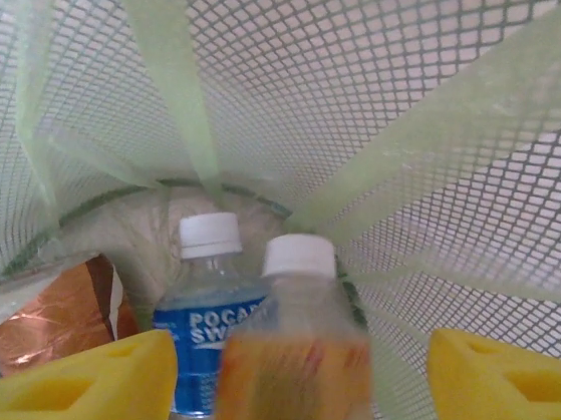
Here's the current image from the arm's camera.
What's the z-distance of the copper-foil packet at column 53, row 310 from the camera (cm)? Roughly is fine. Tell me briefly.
Approximately 17cm.
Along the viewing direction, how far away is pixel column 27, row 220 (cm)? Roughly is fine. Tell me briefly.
About 18cm.
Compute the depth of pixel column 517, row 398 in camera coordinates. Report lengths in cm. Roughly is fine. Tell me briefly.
Approximately 6cm.
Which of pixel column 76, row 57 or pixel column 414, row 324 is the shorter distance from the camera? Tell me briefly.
Pixel column 76, row 57, I think.
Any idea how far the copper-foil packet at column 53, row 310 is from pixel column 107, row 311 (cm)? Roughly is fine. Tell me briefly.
2cm
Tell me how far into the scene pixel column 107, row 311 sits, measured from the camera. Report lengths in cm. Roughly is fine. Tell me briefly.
Around 18cm.
